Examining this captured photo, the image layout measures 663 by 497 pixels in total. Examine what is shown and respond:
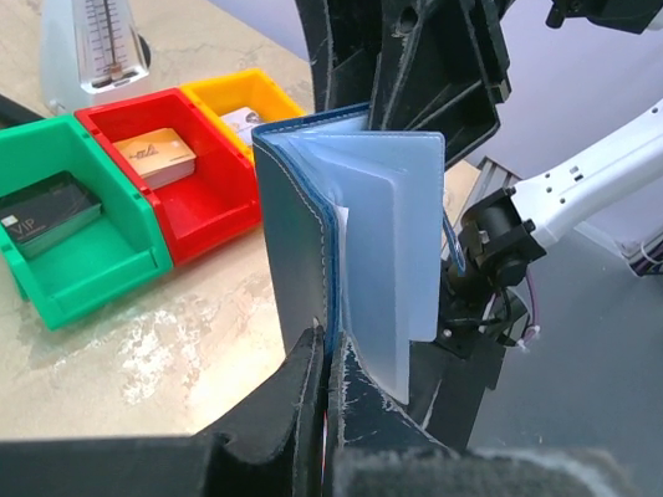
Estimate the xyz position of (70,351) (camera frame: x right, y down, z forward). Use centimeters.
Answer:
(-23.1, 9.1, 43.6)

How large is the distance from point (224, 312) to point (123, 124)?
0.234m

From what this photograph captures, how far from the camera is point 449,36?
0.644 feet

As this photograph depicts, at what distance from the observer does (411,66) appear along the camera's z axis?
0.189m

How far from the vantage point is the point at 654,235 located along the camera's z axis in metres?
0.741

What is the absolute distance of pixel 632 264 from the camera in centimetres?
75.8

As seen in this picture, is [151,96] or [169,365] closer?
[169,365]

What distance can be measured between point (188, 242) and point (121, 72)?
22.5 cm

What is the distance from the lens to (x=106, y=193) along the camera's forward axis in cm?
49.2

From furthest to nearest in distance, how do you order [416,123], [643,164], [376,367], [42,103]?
[42,103], [643,164], [416,123], [376,367]

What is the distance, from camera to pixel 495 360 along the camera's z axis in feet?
1.844

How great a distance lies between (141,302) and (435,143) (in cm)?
40.9

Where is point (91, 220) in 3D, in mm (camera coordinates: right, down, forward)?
(-247, -29, 512)

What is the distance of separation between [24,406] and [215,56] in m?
0.561

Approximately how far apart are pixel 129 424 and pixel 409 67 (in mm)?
374

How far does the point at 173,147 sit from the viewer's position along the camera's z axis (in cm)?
57.2

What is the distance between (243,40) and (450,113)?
2.269 ft

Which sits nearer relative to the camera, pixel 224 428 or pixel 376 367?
pixel 224 428

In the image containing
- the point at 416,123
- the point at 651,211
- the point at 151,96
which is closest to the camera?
the point at 416,123

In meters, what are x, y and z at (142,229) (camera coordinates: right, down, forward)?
(-0.179, -0.018, 0.469)

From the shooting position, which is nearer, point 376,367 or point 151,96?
point 376,367

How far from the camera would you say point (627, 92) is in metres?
0.656

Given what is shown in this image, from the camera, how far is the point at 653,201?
720 mm
